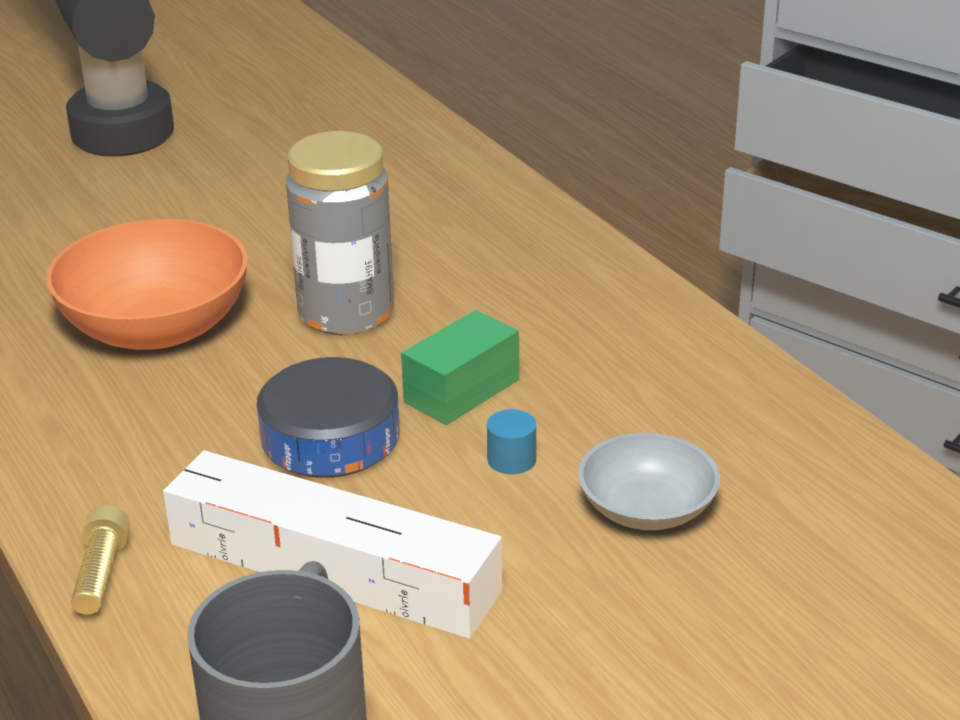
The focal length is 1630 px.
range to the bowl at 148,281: 114.2 centimetres
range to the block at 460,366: 99.6 centimetres
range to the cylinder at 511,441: 95.4 centimetres
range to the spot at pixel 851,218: 207.8 centimetres
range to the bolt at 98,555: 88.2 centimetres
